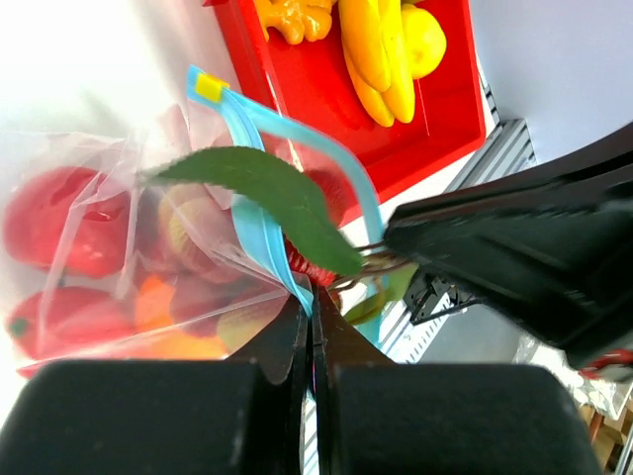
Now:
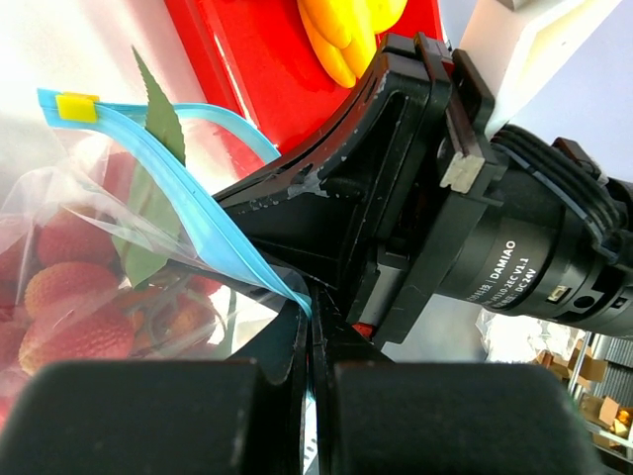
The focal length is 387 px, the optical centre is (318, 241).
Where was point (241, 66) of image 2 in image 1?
[290, 105]
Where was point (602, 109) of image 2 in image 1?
out of view
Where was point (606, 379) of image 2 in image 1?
out of view
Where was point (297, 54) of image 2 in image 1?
[340, 96]
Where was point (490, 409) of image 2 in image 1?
on the gripper
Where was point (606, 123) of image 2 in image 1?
out of view
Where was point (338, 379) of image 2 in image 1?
on the gripper
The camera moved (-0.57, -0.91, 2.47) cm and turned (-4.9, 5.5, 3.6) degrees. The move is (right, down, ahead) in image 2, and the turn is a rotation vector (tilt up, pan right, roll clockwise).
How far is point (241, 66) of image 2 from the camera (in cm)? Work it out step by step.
Same point in image 1: (290, 105)
Lens distortion: small
Corrected for the turn = (290, 105) rotated by (4.9, -5.5, -3.6) degrees = (241, 68)
Parallax in y = 68 - 66 = 2 px, too small to triangulate
Depth ~ 35.8 cm
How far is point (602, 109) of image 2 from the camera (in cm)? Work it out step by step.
Same point in image 1: out of view, so can't triangulate
Depth ~ 59.6 cm
